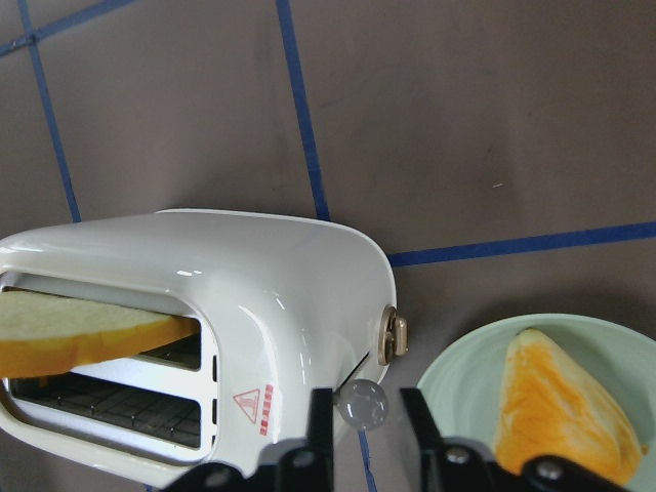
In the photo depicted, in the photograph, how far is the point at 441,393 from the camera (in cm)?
34.9

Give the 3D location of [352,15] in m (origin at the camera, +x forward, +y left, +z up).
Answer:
(0.324, -0.015, 0.157)

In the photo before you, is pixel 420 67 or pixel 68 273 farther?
pixel 420 67

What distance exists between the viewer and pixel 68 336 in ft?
0.60

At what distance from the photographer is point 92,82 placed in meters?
0.41

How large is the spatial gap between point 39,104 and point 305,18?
10.60 inches

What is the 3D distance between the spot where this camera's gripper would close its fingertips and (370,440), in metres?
0.25

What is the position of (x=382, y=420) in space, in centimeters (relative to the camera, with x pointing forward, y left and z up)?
(21.4, -2.4, -7.9)

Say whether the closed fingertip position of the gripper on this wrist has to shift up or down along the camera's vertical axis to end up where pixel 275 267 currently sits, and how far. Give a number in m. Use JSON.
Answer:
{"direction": "up", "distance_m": 0.048}

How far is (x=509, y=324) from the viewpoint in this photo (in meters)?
0.31

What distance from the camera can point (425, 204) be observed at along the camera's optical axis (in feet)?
1.09

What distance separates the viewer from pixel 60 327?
190 mm

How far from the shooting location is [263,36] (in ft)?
1.14

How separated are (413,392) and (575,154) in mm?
216

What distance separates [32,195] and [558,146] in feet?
1.51

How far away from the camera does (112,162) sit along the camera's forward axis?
0.42 metres

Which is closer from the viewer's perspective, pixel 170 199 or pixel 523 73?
pixel 523 73

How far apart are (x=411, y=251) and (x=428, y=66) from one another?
126mm

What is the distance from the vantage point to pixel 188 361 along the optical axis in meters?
0.24

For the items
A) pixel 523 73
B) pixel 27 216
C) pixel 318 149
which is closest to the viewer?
pixel 523 73

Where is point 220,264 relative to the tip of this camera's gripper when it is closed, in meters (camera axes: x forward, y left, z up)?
(0.055, 0.061, 0.049)

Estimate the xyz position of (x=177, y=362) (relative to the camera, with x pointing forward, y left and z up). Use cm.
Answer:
(23.6, 7.5, -5.8)

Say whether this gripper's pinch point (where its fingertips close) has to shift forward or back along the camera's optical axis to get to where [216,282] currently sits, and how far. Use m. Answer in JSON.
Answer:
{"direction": "forward", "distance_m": 0.052}

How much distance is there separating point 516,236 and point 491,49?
120 millimetres

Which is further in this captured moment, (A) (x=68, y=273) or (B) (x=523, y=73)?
(B) (x=523, y=73)

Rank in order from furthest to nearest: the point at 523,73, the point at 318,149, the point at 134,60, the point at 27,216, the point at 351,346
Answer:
the point at 27,216 > the point at 134,60 > the point at 318,149 > the point at 523,73 > the point at 351,346

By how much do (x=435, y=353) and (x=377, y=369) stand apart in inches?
2.83
